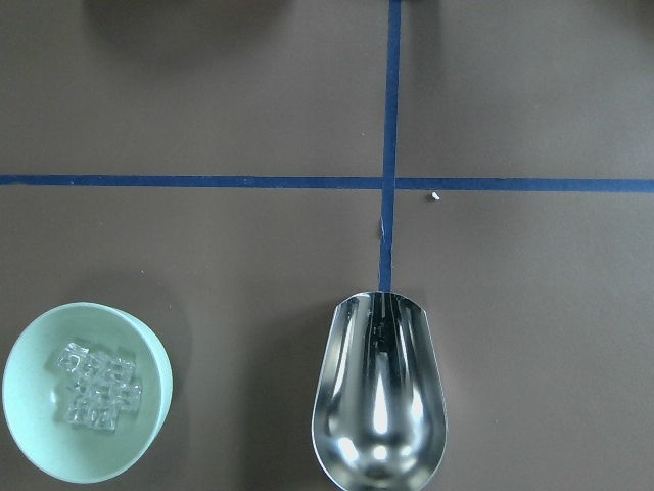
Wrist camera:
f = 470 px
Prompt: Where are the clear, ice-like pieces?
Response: Inside the pale mint bowl

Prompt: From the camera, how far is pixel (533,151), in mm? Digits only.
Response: 377

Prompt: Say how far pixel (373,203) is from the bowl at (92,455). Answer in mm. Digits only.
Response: 309

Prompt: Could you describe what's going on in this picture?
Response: A gray-brown surface is seen from above, with strips of blue tape crossing it. A pale mint-colored bowl holding clear, ice-like pieces sits at the lower left, and a shiny metal scoop reaches in from the bottom edge. A tiny white speck lies near where the tape strips cross.

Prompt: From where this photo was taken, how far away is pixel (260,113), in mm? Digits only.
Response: 411

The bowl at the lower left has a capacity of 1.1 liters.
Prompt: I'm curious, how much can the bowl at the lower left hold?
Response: The bowl can hold 1.1 liters.

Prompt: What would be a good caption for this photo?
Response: A shiny metal scoop and a pale bowl of clear chunks over a surface marked with blue tape.

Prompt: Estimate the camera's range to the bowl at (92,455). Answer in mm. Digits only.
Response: 384

